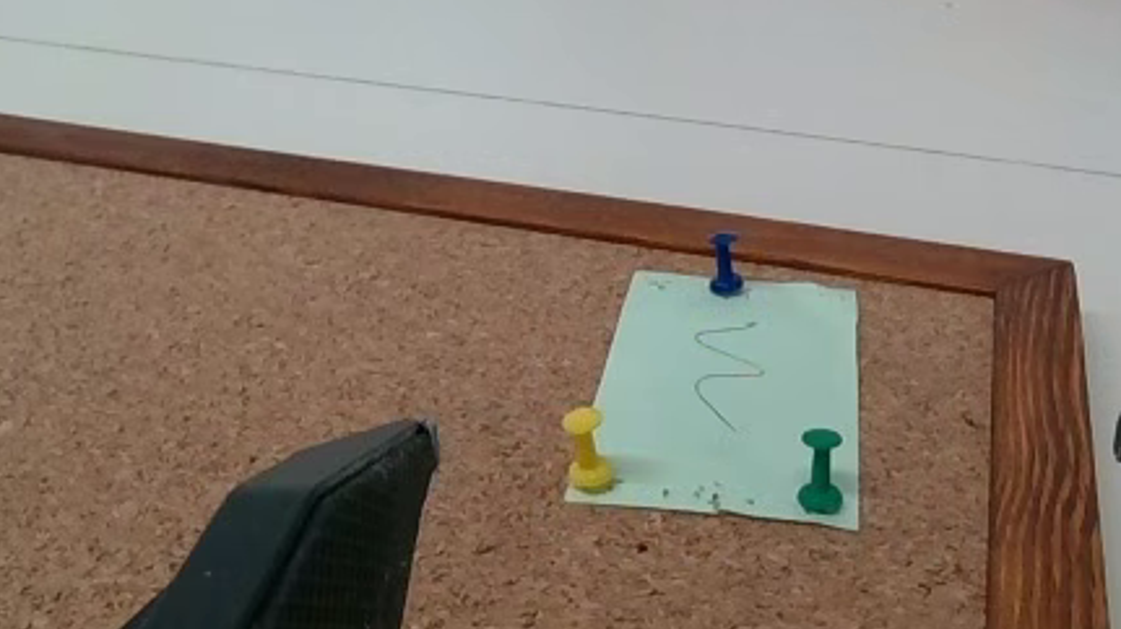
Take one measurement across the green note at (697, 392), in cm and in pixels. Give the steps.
Real size ≈ 5.0 cm
Edges: (600, 383), (856, 408)
Size in pixels = √((856 - 600)² + (408 - 383)²) = 257 px
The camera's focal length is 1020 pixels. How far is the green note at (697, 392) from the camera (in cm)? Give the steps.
Distance = focal length · real size / size in pixels = 1020 · 5.0 / 257 = 19.8 cm
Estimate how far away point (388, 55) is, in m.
0.37
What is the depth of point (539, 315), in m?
0.22
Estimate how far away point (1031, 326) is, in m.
0.22
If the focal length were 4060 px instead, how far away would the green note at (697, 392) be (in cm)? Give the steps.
Distance = focal length · real size / size in pixels = 4060 · 5.0 / 257 = 79.0 cm
